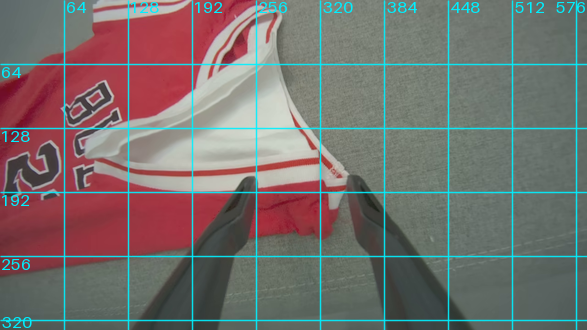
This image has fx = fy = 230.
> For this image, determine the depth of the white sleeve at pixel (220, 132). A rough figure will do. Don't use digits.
One hundred forty-seven millimetres.
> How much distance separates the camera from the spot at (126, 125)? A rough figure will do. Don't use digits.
One hundred thirty-four millimetres.
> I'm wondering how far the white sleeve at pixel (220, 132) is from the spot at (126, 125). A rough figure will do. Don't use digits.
Fifty-five millimetres.
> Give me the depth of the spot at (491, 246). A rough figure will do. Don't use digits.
One hundred fifteen millimetres.
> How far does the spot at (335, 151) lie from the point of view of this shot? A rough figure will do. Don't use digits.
One hundred forty-four millimetres.
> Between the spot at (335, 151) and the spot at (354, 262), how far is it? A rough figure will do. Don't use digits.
Sixty-seven millimetres.
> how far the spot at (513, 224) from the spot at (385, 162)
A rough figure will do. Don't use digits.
Seventy-three millimetres.
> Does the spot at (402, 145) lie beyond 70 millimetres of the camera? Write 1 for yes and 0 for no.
1
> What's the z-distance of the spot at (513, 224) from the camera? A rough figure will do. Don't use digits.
One hundred fourteen millimetres.
